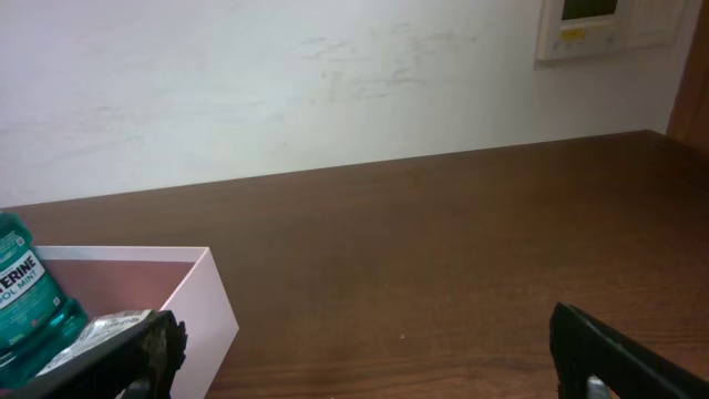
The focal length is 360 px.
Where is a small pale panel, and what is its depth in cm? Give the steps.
Pixel: (604, 22)
Edges: (538, 31), (676, 31)
Size in pixels = 676 - 538 = 138 px
True size ≈ 22.0 cm
Distance from the camera = focal length * true size / size in pixels = 360 * 22.0 / 138 = 57.4 cm
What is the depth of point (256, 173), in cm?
63.0
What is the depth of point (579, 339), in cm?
8.1
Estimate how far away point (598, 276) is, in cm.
33.8
